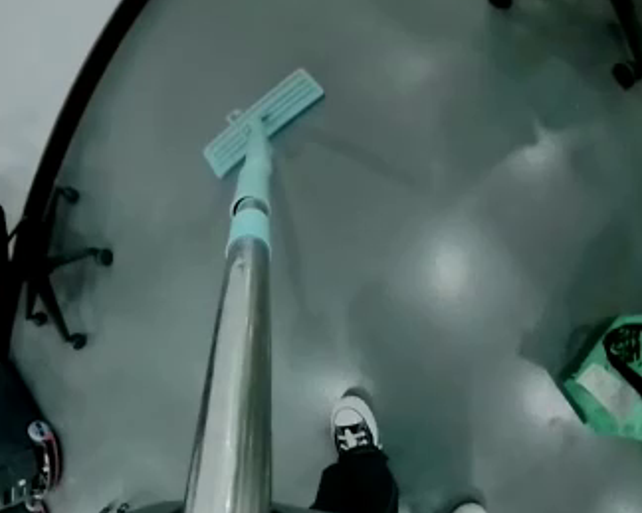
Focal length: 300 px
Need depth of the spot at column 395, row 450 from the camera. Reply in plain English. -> 0.650 m or so.
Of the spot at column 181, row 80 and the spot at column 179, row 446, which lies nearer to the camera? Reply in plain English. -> The spot at column 179, row 446 is closest.
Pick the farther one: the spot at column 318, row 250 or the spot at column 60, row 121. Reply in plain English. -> The spot at column 60, row 121, by depth.
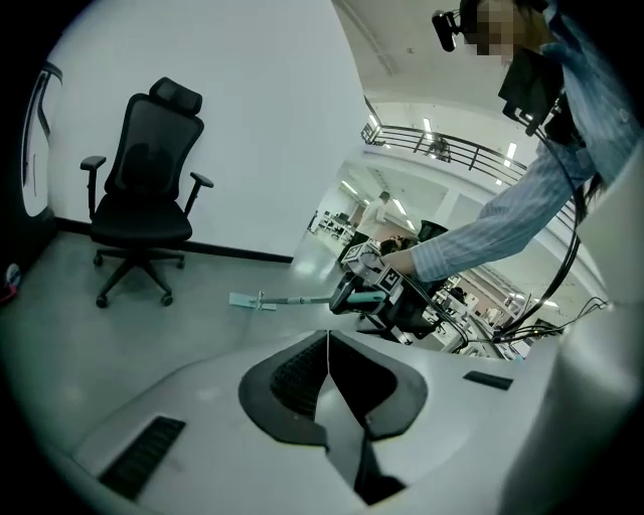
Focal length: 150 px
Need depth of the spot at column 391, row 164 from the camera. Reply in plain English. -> 2.986 m or so.
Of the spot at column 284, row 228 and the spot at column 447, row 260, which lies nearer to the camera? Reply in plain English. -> The spot at column 447, row 260 is closest.
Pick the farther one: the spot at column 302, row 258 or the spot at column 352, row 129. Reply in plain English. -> The spot at column 302, row 258, by depth.
